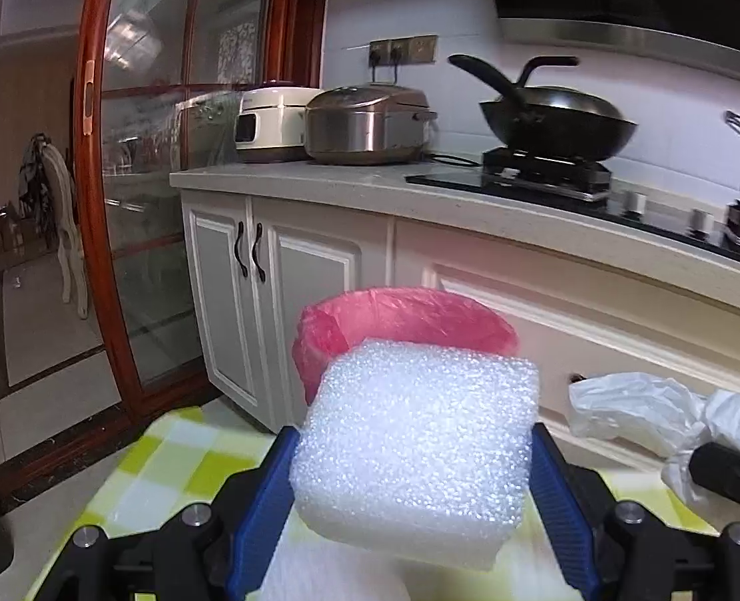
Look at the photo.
(1) Which one is more distant from the lens: pixel 252,267 or pixel 403,538?
Solution: pixel 252,267
(2) Which one is more distant from the lens: pixel 622,531 or pixel 679,247?
Solution: pixel 679,247
(3) Which one is more distant from the lens: pixel 633,154 or pixel 650,205?
Solution: pixel 633,154
(4) Next, the distance between pixel 334,312 and pixel 650,205.
Solution: 0.660 meters
(5) In this picture, how far from the camera is pixel 334,312?
Solution: 0.524 meters
